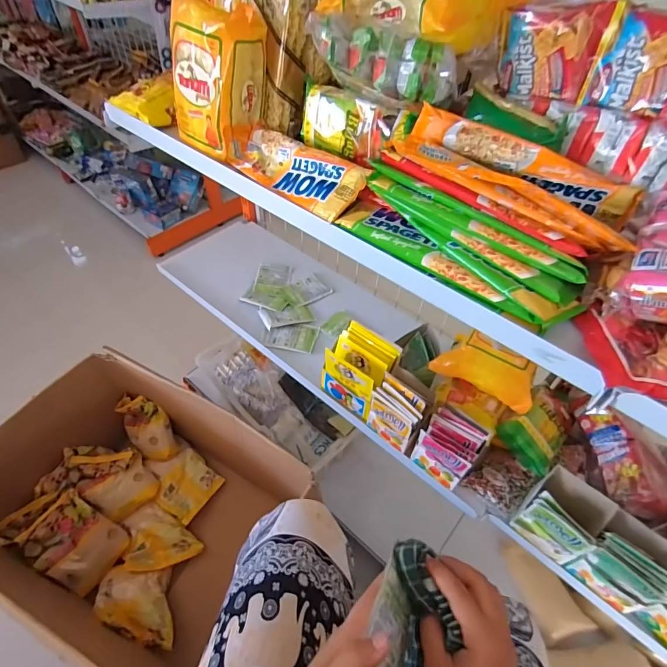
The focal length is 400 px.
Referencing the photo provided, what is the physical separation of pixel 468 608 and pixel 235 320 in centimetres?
66.4

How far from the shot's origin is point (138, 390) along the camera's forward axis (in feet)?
3.28

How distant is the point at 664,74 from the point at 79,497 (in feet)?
3.97

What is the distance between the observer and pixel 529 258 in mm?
411

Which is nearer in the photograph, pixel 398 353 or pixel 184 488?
pixel 398 353

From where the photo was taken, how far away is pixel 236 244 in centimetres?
107.3

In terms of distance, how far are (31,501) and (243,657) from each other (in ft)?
2.44

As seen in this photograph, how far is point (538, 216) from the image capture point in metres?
0.42

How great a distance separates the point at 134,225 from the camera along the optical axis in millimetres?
1909

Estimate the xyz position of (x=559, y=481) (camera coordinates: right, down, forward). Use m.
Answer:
(0.328, 0.216, 0.589)

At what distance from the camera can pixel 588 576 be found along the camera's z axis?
21.30 inches

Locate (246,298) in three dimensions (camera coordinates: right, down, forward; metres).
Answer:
(-0.194, -0.079, 0.897)

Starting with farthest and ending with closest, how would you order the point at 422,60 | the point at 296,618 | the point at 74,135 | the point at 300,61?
the point at 74,135 → the point at 300,61 → the point at 296,618 → the point at 422,60

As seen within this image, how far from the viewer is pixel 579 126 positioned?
441 mm

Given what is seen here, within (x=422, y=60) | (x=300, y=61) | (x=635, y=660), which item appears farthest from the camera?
(x=635, y=660)

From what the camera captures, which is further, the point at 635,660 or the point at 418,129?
the point at 635,660

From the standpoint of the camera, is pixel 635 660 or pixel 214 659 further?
pixel 635 660

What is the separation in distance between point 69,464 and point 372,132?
3.191 feet

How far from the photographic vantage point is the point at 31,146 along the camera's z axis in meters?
2.22

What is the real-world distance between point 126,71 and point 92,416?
60.92 inches

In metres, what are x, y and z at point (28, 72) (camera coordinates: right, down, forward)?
(-1.400, -1.199, 1.856)

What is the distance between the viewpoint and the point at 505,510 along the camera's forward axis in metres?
0.60

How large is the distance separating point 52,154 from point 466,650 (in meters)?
2.66
